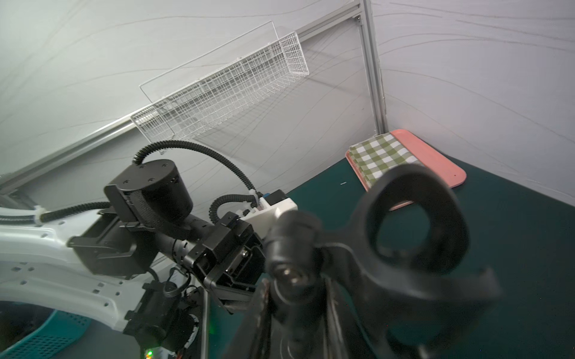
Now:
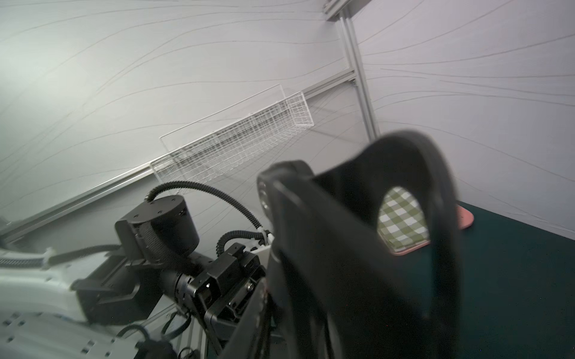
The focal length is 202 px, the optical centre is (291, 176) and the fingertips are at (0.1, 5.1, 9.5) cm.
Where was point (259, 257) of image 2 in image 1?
[252, 225]
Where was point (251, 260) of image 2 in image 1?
[245, 229]
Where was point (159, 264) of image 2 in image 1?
[154, 228]
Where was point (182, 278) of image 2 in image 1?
[178, 242]
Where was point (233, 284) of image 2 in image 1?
[229, 251]
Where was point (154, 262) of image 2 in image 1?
[148, 226]
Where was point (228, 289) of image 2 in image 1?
[224, 256]
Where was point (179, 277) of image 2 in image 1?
[175, 241]
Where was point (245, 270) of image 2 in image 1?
[239, 239]
